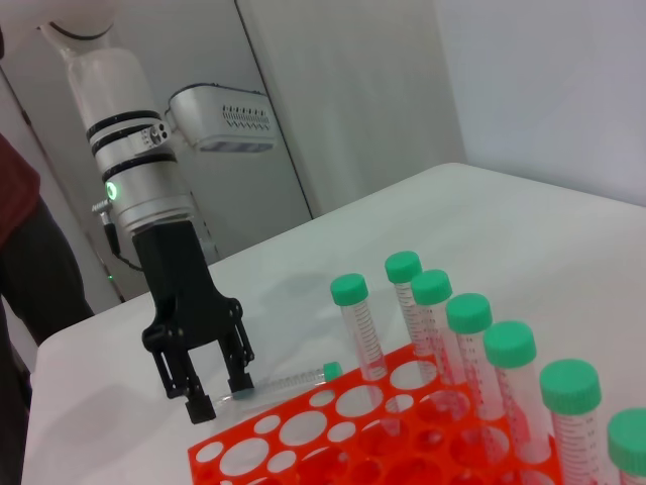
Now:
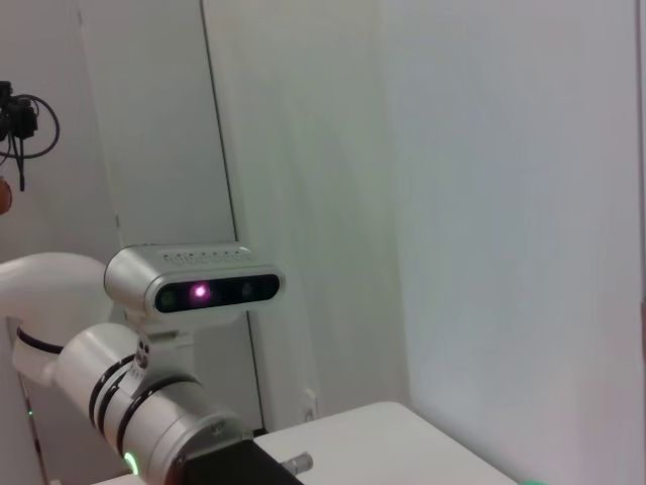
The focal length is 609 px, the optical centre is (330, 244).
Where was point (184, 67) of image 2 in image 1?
out of view
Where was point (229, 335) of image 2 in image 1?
[274, 168]
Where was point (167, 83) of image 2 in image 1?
out of view
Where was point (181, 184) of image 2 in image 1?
[190, 18]
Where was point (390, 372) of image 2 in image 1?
[438, 156]
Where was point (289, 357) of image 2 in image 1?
[335, 174]
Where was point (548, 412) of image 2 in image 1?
[608, 112]
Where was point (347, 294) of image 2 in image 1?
[383, 89]
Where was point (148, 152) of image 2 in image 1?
out of view
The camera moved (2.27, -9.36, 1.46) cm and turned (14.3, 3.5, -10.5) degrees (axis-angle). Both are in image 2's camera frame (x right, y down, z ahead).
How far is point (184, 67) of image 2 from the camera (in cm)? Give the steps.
In image 1: out of view, so can't triangulate
Estimated depth: about 190.4 cm
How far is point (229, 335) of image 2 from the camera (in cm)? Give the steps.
In image 1: (274, 168)
Lens distortion: small
Without the rotation = (274, 168) rotated by (-14.3, -3.5, 10.5) degrees = (237, 308)
Disparity in y = 308 - 335 = -27 px
Pixels from centre = 308 - 244 = 64 px
Depth = (focal length * move down - pixels from centre * move ahead) / disparity = (609 * (-9.36) - 64 * 1.46) / (-27) = (-5700.24 - 93.44) / (-27) = -5793.68 / (-27) = 214.6 cm
